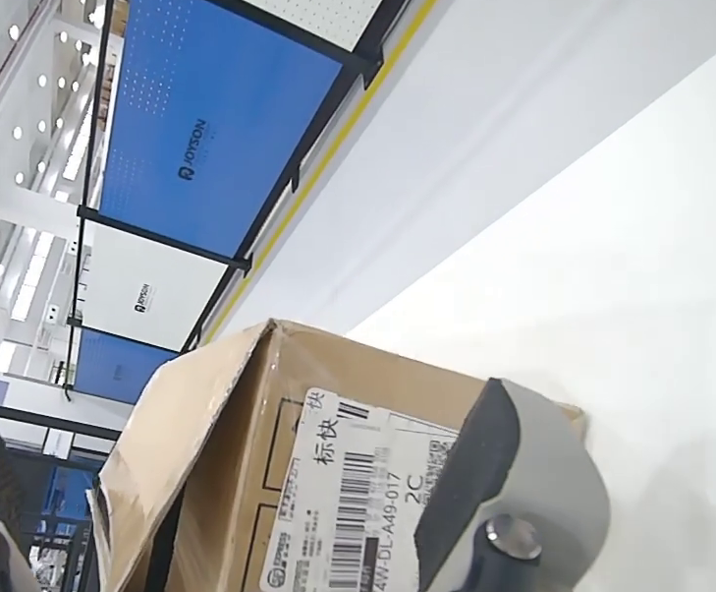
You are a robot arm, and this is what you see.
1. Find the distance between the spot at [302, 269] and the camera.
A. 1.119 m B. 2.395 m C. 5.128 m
B.
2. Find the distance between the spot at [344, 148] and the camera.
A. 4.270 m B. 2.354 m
B.
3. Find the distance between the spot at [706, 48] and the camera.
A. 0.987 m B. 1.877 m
A.
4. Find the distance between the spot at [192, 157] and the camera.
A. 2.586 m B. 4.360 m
A.
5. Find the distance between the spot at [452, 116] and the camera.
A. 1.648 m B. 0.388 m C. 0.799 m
A.
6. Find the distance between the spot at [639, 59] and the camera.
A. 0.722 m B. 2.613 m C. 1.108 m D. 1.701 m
C.
